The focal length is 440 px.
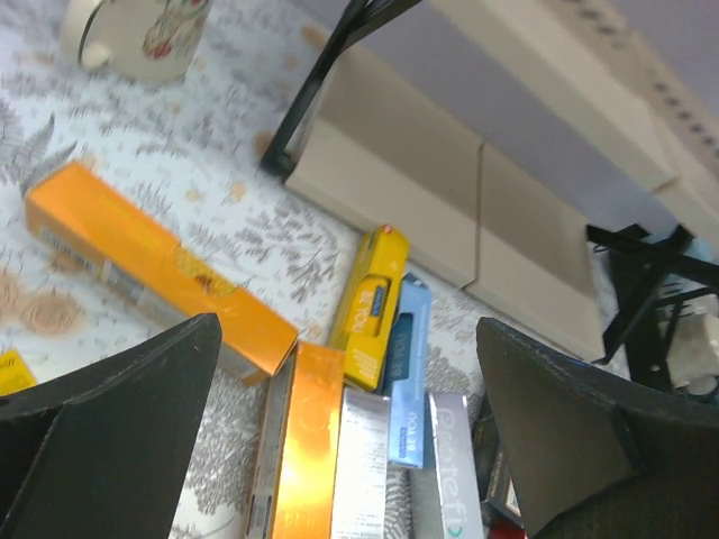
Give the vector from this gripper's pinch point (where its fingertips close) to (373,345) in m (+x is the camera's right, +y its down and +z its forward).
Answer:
(0.020, 0.041, 0.217)

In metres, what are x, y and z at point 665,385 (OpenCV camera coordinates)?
(0.397, 0.141, 0.548)

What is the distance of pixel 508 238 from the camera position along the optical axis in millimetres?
555

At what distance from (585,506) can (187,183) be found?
36.1cm

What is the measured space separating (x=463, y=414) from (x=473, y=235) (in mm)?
219

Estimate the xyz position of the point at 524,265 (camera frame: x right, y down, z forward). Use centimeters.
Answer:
(21.8, -1.0, 55.1)

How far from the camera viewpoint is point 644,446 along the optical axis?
0.065m

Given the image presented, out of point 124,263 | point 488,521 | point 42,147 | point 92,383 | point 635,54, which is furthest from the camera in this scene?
point 635,54

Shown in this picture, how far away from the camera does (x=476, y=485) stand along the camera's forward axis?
0.364m

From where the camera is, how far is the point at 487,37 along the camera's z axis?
0.271 m

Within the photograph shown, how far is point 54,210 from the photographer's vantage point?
260mm

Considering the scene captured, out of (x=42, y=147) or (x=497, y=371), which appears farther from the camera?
(x=42, y=147)

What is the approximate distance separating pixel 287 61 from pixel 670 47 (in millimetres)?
472

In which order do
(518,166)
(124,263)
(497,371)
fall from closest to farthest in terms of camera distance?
1. (497,371)
2. (124,263)
3. (518,166)

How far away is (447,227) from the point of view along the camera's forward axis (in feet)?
1.624

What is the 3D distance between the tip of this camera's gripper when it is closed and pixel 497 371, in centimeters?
5.0

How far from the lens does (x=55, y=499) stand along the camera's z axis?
0.069m

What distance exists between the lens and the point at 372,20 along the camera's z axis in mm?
343

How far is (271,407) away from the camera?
0.317 meters

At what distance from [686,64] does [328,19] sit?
459mm

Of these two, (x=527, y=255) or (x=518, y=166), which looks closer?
(x=527, y=255)

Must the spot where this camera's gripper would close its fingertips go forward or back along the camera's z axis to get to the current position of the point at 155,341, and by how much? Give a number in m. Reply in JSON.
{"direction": "back", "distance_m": 0.035}

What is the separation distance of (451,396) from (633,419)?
1.086 feet

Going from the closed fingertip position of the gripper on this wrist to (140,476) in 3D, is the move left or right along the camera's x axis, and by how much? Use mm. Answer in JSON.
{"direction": "left", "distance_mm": 45}

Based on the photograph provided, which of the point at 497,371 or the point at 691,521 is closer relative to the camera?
the point at 691,521

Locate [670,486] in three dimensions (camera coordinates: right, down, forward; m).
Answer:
(0.044, 0.030, 0.061)

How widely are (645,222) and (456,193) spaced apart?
0.380m
